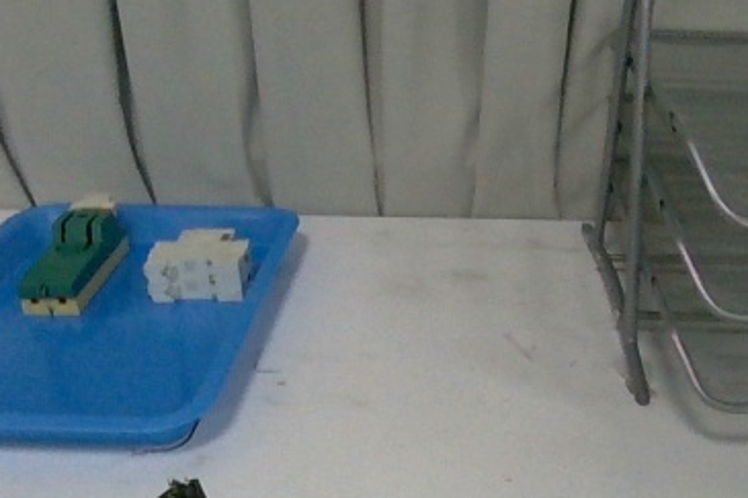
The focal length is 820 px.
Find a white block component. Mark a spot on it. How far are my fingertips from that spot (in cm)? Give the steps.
Where the fingertips would meet: at (526, 491), depth ≈ 10.2 cm
White block component: at (201, 265), depth ≈ 65.0 cm
Forward = object depth - fingertip depth = 65.0 - 10.2 = 54.8 cm
Right of the fingertips ≈ -21.0 cm
Down from the fingertips ≈ -6.4 cm
Distance = sqrt(forward^2 + right^2 + down^2) = sqrt(54.8^2 + (-21.0)^2 + (-6.4)^2) = 59.0 cm
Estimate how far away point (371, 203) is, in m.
0.755
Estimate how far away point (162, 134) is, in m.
0.716
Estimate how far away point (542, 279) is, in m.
0.694
